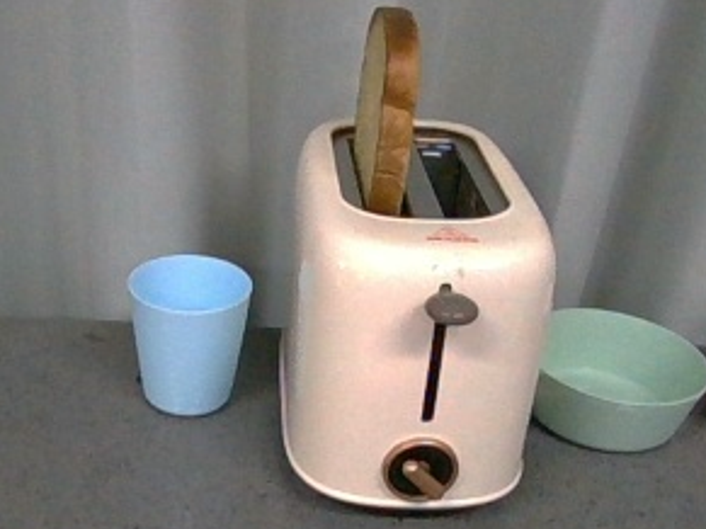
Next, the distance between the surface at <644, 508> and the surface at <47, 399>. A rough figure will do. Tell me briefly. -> Roughly 0.38 m.
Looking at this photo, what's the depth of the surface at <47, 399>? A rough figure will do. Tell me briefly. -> Its depth is about 0.62 m.
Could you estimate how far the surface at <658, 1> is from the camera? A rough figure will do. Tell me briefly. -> Its depth is about 0.66 m.
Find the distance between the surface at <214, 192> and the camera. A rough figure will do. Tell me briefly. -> The depth is 0.71 m.
